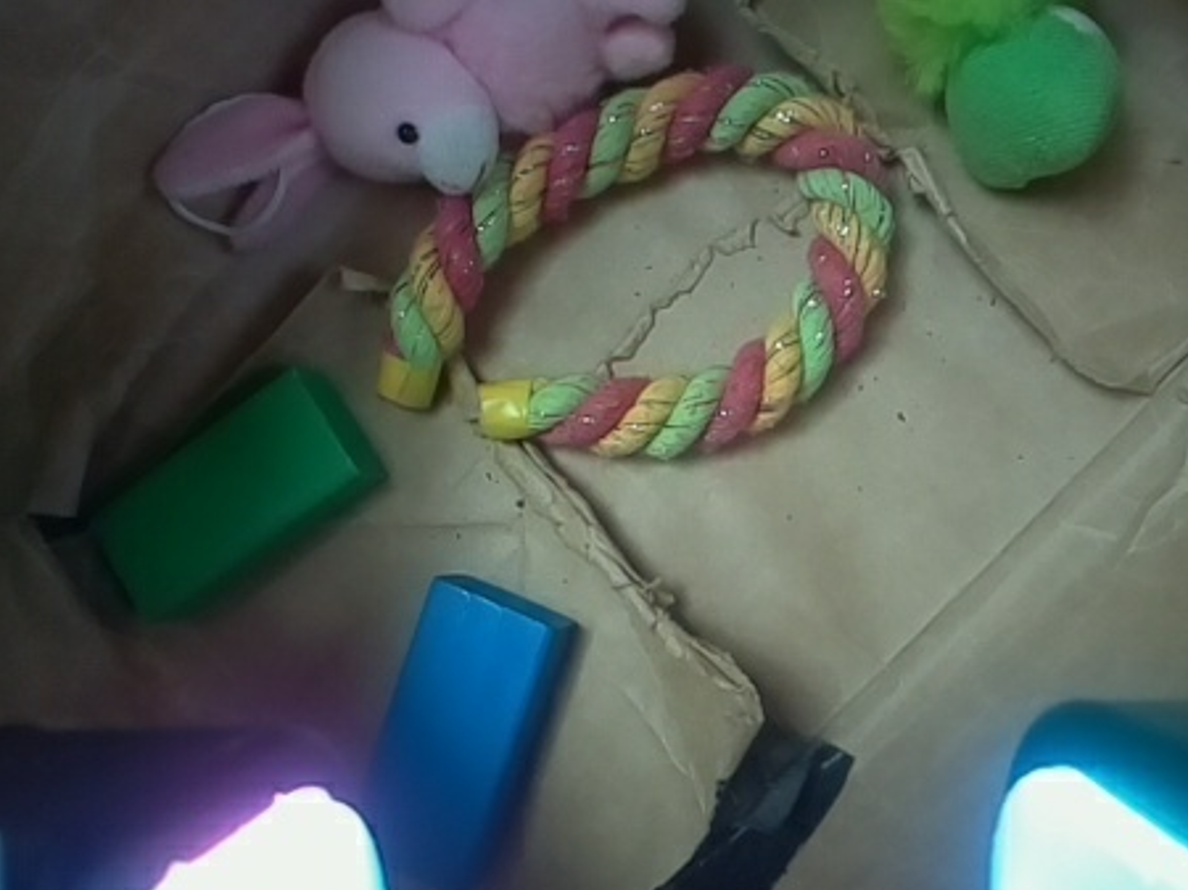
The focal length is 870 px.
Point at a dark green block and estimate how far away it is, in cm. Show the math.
Pixel: (236, 489)
Edge pixels: (113, 574), (349, 414)
Span in pixels = √((349 - 113)² + (574 - 414)²) = 285 px
Physical span ≈ 7.1 cm
Depth = focal length × physical span / span in pixels = 870 × 7.1 / 285 = 21.7 cm
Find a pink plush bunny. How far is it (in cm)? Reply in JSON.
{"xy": [471, 69], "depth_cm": 19.4}
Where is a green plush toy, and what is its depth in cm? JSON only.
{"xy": [999, 19], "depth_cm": 18.2}
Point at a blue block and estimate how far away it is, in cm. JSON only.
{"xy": [471, 714], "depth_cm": 20.8}
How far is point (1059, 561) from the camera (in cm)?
21.3
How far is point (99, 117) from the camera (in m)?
0.17
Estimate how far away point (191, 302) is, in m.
0.22
